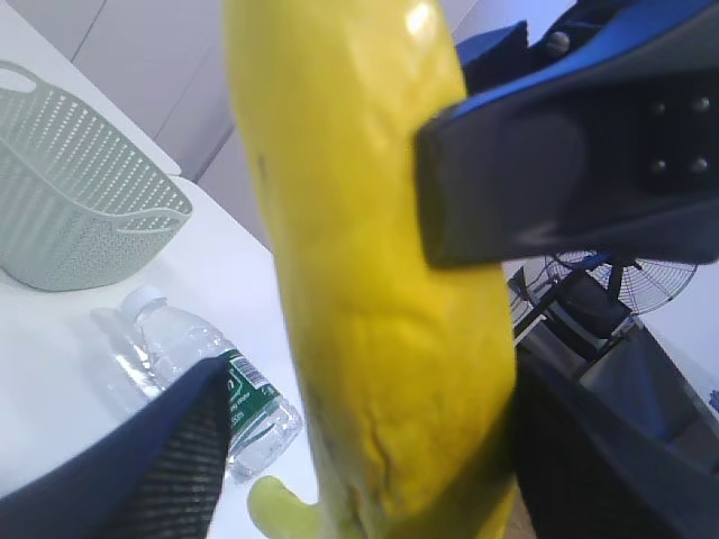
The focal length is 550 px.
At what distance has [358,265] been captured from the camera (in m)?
0.087

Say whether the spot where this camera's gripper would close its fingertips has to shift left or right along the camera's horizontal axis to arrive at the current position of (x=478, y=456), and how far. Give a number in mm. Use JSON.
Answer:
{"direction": "right", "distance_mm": 20}

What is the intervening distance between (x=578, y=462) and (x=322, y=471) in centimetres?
4.7

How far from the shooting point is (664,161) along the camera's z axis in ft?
0.272

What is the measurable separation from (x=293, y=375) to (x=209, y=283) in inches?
5.58

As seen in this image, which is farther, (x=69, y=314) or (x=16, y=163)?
(x=69, y=314)

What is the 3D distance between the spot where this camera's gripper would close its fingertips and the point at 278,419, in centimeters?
32.0

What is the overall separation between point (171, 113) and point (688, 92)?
142.5cm

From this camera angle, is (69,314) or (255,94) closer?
(255,94)

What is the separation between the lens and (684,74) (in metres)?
0.080

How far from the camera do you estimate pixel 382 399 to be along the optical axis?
9.2 centimetres

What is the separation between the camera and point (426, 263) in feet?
0.293

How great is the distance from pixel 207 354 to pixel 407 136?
14.97 inches

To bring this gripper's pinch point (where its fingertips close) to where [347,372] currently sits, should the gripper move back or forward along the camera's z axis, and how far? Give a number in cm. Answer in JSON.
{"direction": "back", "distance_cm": 2.9}

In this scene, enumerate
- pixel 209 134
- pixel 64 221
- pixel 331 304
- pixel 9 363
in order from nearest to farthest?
1. pixel 331 304
2. pixel 9 363
3. pixel 64 221
4. pixel 209 134

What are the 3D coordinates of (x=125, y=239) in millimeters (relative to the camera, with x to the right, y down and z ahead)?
(-189, -10, 448)

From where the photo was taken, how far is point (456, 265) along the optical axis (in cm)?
9.0

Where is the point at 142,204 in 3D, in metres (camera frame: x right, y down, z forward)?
(-0.212, -0.046, 0.540)

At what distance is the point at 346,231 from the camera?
86 mm

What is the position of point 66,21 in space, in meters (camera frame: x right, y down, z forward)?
(-0.546, -0.428, 1.039)

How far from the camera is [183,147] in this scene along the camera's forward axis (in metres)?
1.494

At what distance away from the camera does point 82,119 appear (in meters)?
0.543

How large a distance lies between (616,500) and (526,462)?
0.032m

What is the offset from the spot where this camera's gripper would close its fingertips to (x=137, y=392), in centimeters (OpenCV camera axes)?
(-17.1, 7.5, 30.1)

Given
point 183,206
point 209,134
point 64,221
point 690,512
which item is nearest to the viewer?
point 690,512

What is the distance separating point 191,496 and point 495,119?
0.246ft

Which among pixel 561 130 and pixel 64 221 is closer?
pixel 561 130
